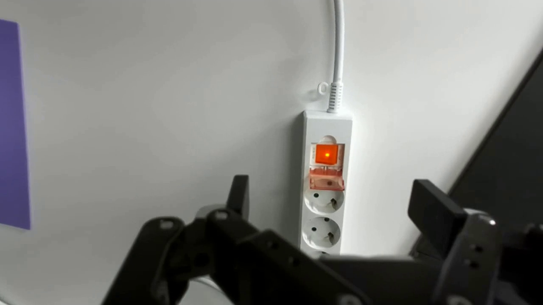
Prompt: Distance of the point at (x=140, y=253) relative to the point at (x=483, y=273), in inches? Reply in plain English.
Response: Just about 3.8 in.

Prompt: Do you think the point at (x=483, y=273) or the point at (x=496, y=91) is closer to the camera? Reply in plain English.
Response: The point at (x=483, y=273) is closer.

Prompt: From this vantage point, how far off is the point at (x=140, y=253), in inches? Reply in plain English.
Response: Close to 3.7 in.

Prompt: Depth estimate for the point at (x=254, y=143), please. I need it in inches. Reply in plain English.
Response: Approximately 13.8 in.

Prompt: In terms of distance to the camera, which is greater: the point at (x=516, y=34) or the point at (x=49, y=197)? Reply in plain English.
Response: the point at (x=49, y=197)

Prompt: From where this photo was taken, how far away is the point at (x=342, y=245), in inches? Reply in plain English.
Response: That's 15.1 in.

